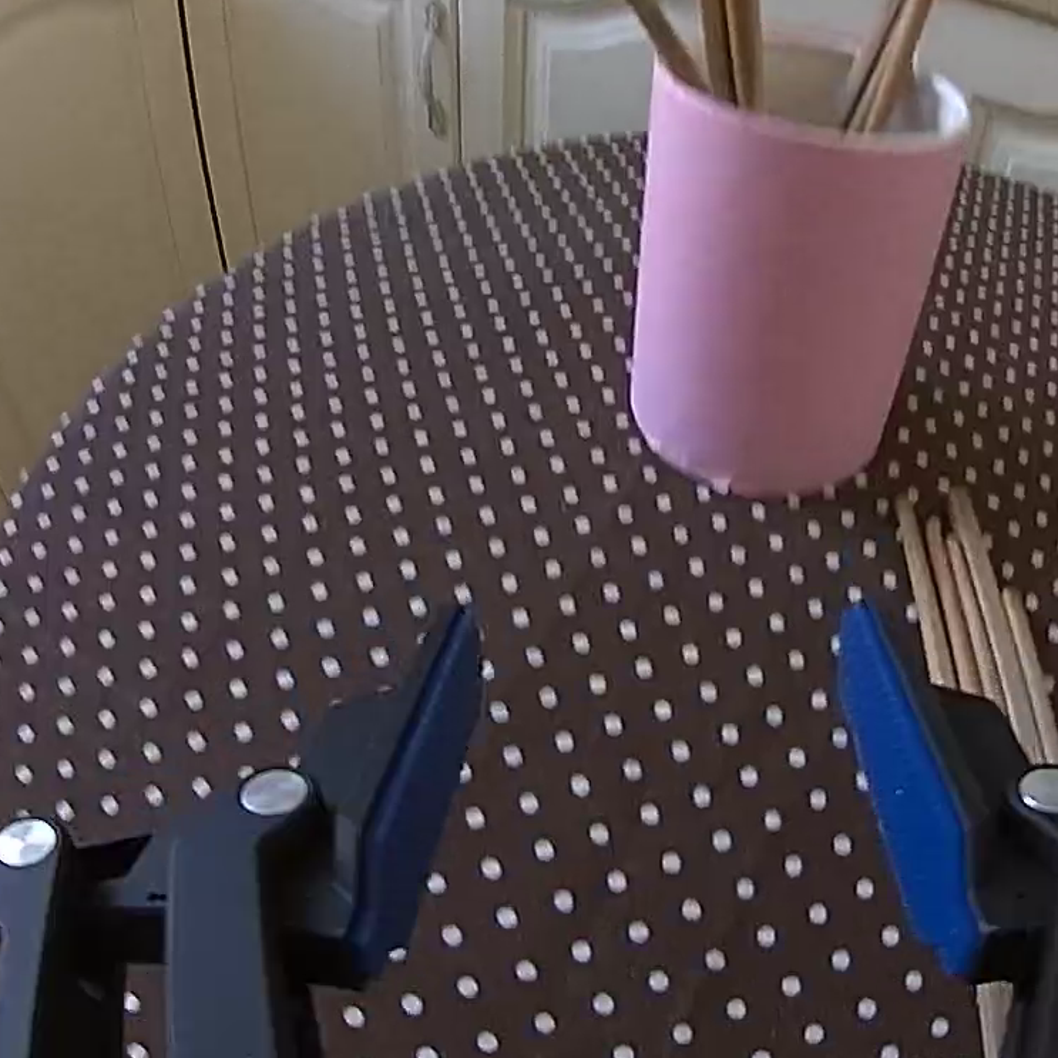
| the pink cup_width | 8 centimetres |
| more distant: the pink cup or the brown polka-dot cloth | the pink cup |
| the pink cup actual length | 13 centimetres |
